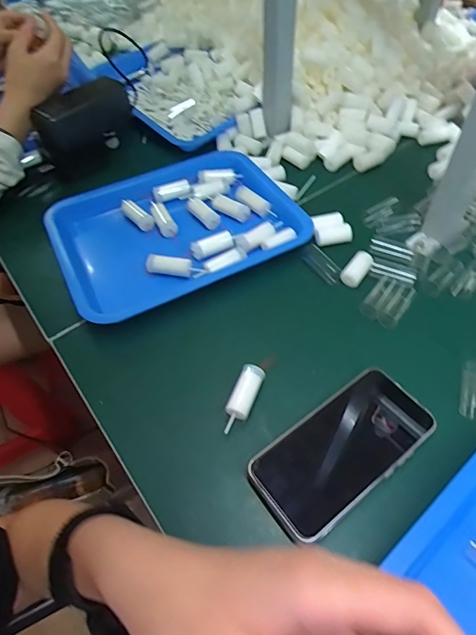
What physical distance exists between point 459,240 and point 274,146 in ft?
0.969

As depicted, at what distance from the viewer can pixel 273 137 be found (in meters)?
0.636

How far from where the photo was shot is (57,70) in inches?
21.63

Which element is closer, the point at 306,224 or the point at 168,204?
the point at 306,224

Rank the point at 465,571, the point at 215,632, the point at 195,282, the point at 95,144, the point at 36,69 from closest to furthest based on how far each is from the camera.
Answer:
the point at 215,632 → the point at 465,571 → the point at 195,282 → the point at 36,69 → the point at 95,144

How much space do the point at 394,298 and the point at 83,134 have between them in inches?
19.09

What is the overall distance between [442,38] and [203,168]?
1.675 ft

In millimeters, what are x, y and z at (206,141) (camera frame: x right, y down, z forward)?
(-48, -271, 639)

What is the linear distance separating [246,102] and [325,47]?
14.5 centimetres

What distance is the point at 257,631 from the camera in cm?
15.1

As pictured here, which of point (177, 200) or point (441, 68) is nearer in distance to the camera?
point (177, 200)

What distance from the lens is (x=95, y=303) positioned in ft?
1.465

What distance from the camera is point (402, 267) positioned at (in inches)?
18.30

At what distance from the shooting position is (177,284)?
47.0cm

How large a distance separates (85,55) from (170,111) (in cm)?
31.1

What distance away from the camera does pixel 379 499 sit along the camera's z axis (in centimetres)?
32.9

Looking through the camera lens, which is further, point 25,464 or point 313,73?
point 25,464

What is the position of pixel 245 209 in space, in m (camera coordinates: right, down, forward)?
(0.009, -0.137, 0.529)

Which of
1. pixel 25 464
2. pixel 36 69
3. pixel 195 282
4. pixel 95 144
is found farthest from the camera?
pixel 25 464

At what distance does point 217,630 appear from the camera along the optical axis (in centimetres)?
15.3

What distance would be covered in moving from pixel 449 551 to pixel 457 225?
0.358 m

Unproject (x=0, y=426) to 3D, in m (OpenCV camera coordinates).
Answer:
(-0.666, 0.304, 1.165)

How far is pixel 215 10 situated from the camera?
744 millimetres
